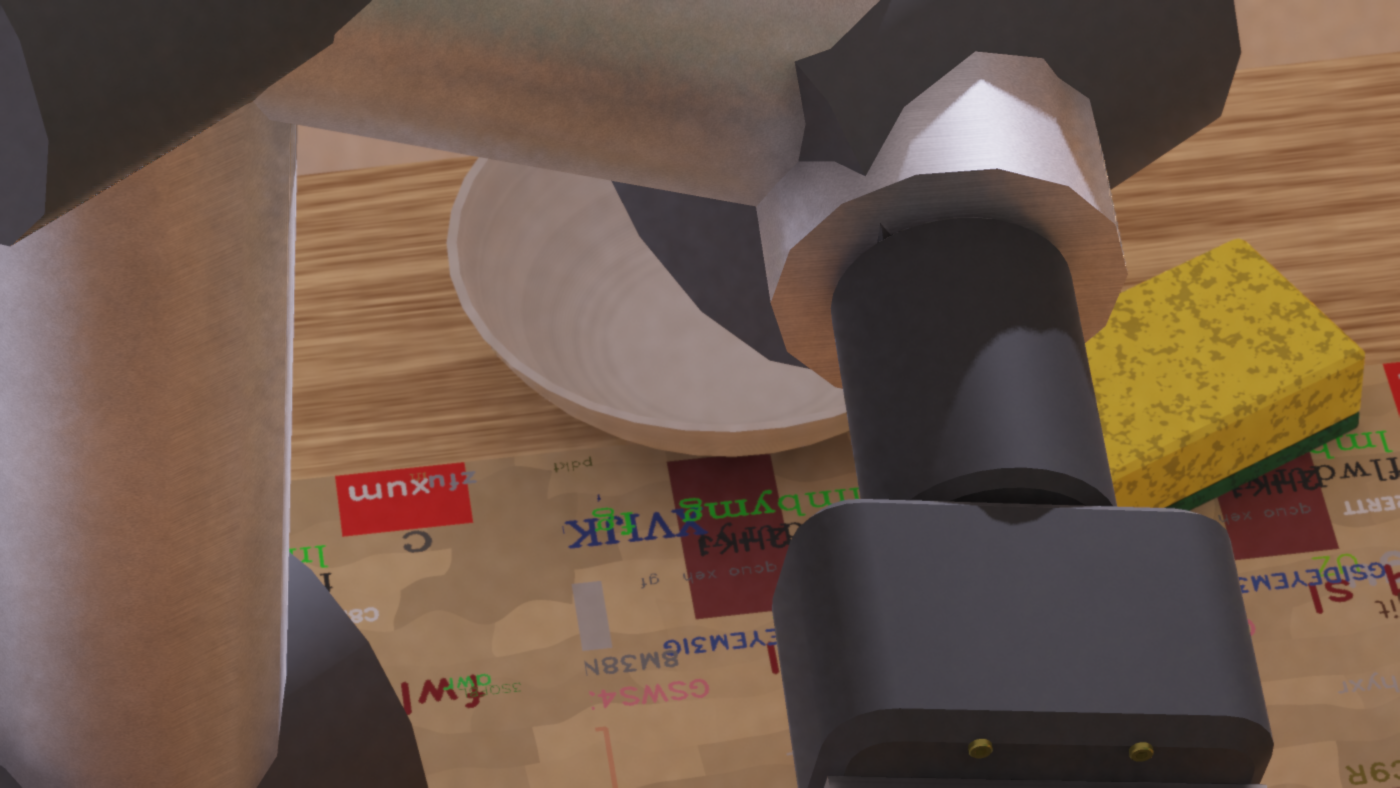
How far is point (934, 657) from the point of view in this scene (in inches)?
44.40

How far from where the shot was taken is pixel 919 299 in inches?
46.95

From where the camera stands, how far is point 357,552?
1.64 m

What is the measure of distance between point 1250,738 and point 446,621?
1.694ft

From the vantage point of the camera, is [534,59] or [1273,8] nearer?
[534,59]

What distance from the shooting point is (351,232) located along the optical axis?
1.74 m

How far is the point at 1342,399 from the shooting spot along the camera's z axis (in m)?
1.65

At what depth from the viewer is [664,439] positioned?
1615 millimetres

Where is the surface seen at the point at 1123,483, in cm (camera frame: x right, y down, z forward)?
(12.4, 2.6, 161.4)

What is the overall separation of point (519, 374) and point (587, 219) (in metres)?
0.10

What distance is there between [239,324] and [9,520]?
0.269 feet

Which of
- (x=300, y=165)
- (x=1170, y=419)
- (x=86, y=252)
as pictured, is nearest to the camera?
(x=86, y=252)

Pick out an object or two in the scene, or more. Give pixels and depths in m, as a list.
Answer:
- sponge [1217, 379]: 1.637 m

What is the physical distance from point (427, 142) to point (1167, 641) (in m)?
0.19

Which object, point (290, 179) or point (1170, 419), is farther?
point (1170, 419)

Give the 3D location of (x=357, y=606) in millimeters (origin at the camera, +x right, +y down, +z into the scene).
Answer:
(-101, 62, 1621)

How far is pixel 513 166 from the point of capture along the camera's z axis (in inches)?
66.91

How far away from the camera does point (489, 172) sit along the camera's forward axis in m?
1.69
